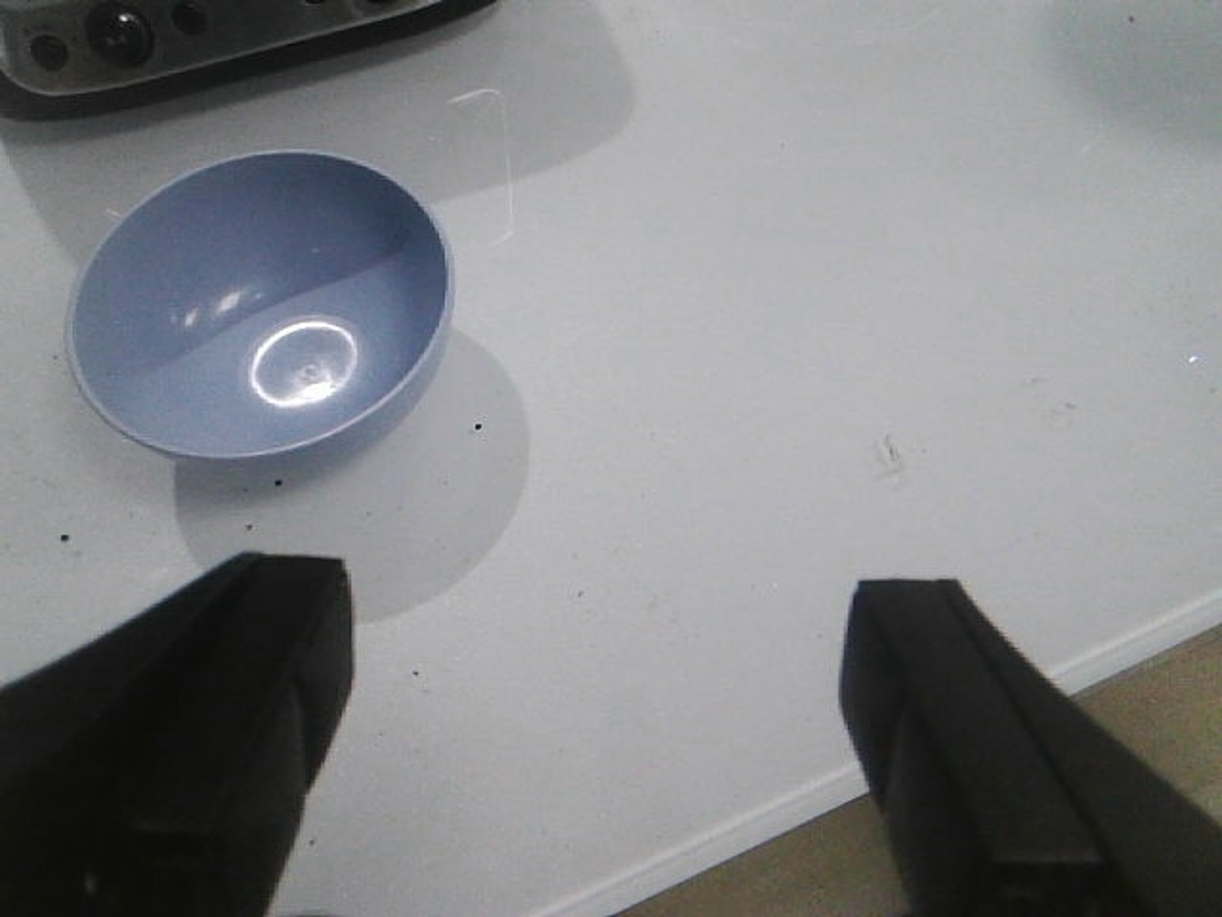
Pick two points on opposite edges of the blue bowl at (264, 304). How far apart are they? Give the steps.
Physical size ≈ 13.3 cm
Opposite edges: (73, 368), (444, 244)
Apparent size = √((444 - 73)² + (368 - 244)²) = 391 px
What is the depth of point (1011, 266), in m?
0.41
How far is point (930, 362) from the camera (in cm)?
38.3
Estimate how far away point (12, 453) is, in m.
0.37
